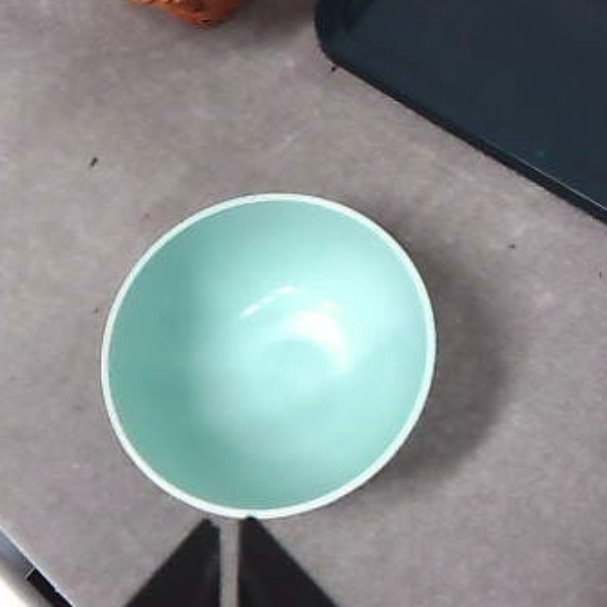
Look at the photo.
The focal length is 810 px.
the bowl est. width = 12.5 centimetres
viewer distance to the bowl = 34.4 centimetres
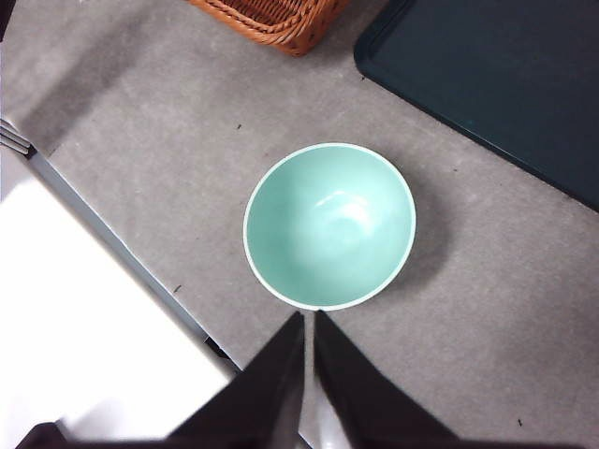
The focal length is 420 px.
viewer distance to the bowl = 34.4 centimetres
